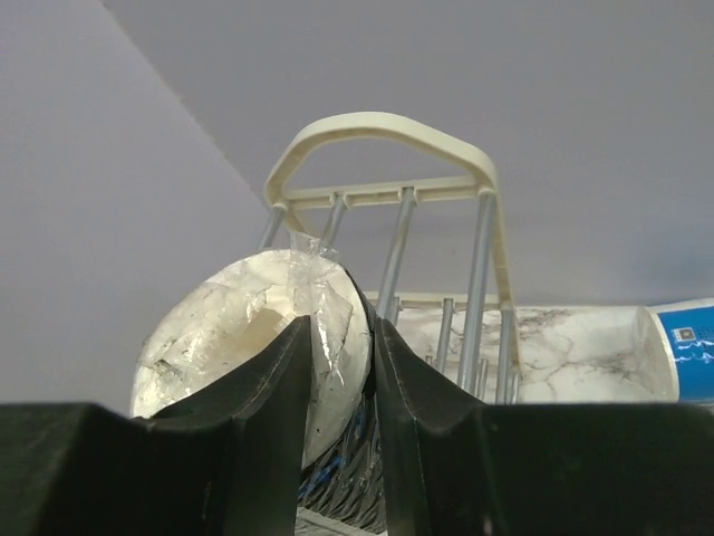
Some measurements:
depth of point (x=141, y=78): 0.393 m
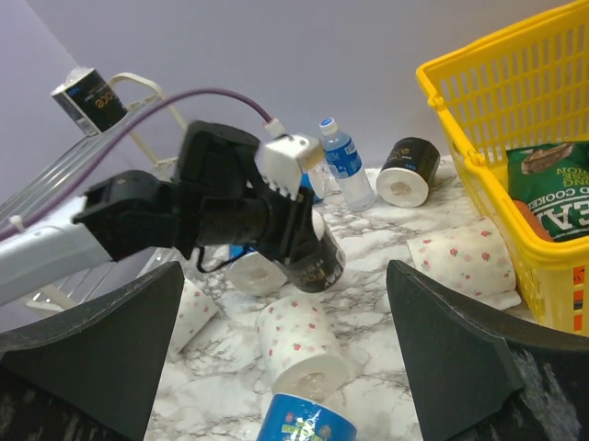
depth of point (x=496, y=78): 0.596 m
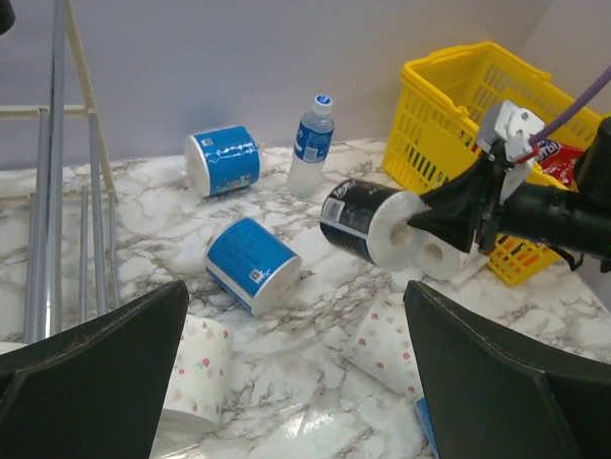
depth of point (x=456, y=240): 0.447 m
